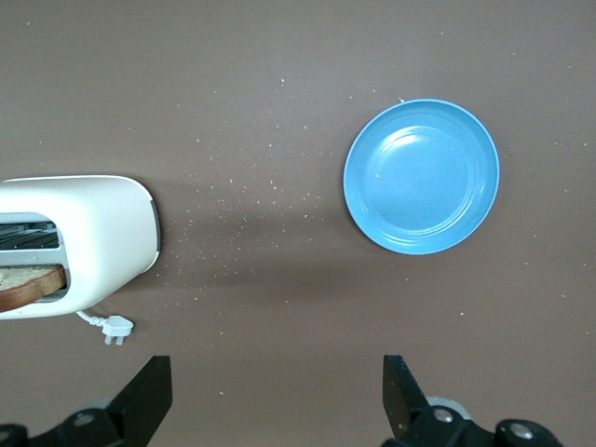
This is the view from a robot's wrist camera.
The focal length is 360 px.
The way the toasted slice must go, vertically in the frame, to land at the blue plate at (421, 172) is up.
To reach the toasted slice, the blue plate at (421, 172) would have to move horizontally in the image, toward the left.
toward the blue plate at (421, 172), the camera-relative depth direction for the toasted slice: farther
